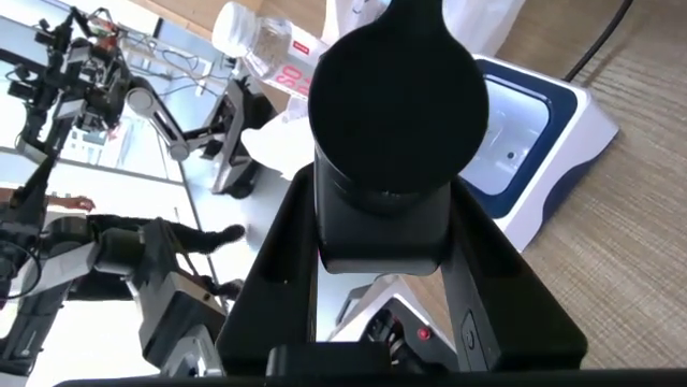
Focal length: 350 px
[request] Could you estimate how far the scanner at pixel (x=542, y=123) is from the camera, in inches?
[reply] 8.5
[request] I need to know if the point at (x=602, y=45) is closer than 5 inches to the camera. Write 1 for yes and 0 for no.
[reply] 0
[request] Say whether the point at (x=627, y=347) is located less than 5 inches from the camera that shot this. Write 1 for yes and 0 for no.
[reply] 0
